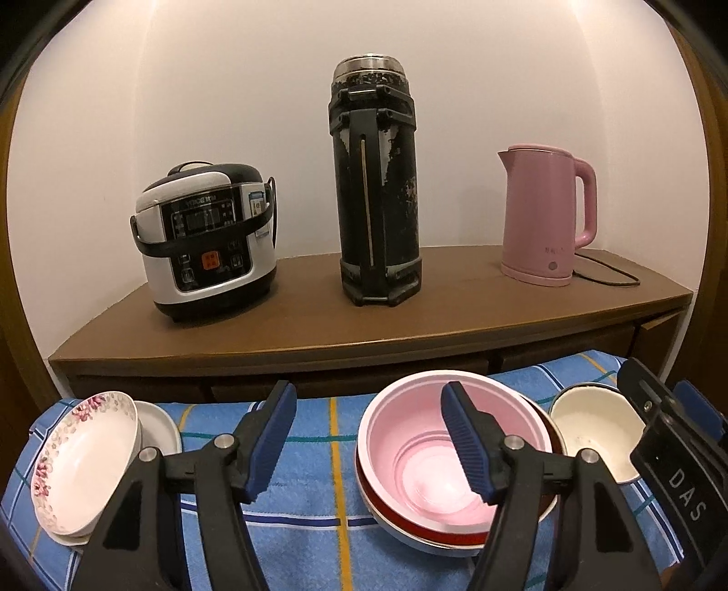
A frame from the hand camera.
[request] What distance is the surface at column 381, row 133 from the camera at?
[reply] 0.273 m
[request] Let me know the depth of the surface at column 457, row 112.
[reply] 0.515 m
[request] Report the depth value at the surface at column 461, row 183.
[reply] 0.593 m
